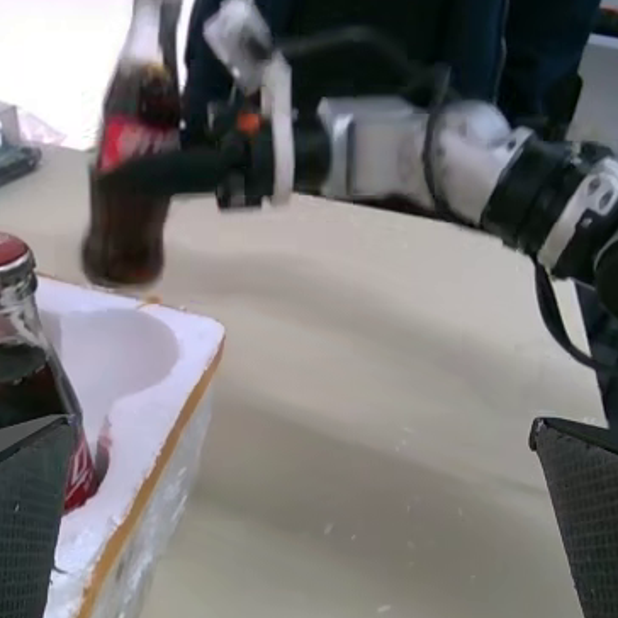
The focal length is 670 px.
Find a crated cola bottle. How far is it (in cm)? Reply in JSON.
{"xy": [106, 265], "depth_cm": 39.8}
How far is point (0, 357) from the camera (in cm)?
21.4
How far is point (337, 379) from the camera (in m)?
0.463
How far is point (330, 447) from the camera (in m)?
0.408
